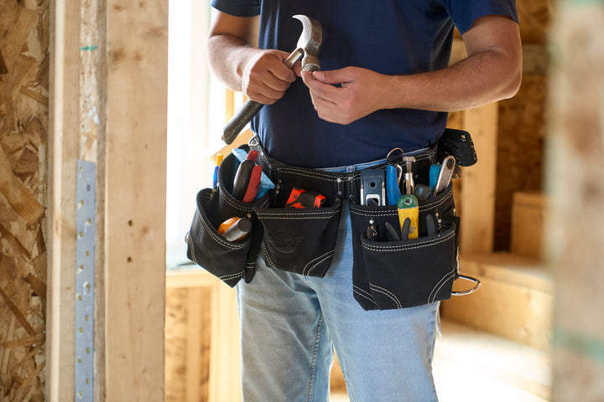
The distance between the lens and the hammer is 1.38 meters.
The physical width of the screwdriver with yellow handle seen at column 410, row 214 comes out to 0.03 meters.
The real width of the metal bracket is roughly 0.03 meters.
